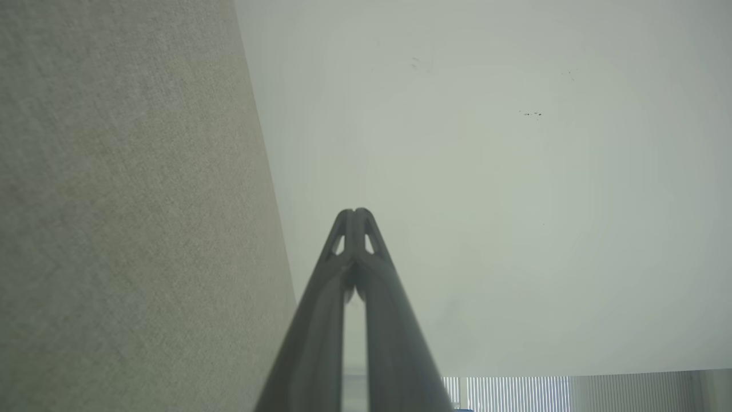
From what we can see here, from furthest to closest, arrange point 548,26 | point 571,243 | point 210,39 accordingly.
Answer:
point 571,243
point 548,26
point 210,39

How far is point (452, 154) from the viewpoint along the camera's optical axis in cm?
62.8

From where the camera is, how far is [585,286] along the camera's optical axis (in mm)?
869

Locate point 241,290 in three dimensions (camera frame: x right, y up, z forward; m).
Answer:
(-0.132, -0.102, 0.301)

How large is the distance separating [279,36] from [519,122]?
50.5 centimetres

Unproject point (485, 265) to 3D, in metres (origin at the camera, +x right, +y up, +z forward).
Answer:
(0.365, -0.207, 0.838)

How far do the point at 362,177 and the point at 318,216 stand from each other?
159mm

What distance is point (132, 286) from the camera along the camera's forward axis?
162mm

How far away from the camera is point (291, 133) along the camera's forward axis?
1.927 feet

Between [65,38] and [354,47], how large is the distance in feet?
1.454

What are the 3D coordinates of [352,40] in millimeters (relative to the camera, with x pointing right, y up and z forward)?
(-20, 276, 494)

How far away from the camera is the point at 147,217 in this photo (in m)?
0.173

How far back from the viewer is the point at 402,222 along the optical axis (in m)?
0.736

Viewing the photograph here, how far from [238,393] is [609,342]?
1177mm

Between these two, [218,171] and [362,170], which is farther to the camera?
[362,170]

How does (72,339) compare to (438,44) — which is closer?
(72,339)

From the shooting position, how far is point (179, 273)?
7.98 inches

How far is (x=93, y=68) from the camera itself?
0.447 ft

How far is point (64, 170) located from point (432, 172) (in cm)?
61.0

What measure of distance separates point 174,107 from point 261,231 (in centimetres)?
20.1

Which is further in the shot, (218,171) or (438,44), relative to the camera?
(438,44)

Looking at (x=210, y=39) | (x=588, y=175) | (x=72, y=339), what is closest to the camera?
(x=72, y=339)

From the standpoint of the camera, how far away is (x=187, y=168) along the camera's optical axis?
0.212 m
